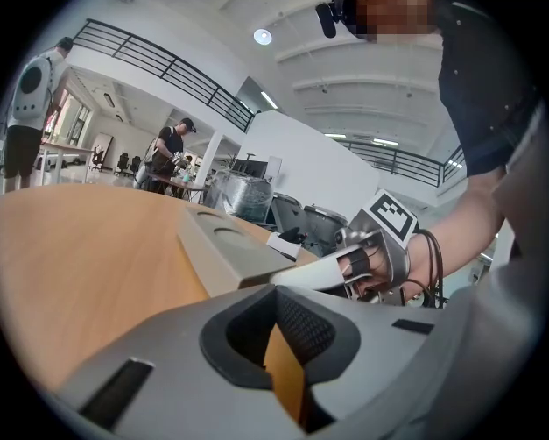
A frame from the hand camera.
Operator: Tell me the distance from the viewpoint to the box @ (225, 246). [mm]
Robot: about 193 mm
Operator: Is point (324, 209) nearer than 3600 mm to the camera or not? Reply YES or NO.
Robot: YES
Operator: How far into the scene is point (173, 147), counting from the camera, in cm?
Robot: about 149.6 cm
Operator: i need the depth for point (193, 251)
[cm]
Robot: about 21.9 cm
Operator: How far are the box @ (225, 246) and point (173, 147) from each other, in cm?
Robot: about 219.6 cm
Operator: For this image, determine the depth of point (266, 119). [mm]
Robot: about 3757 mm
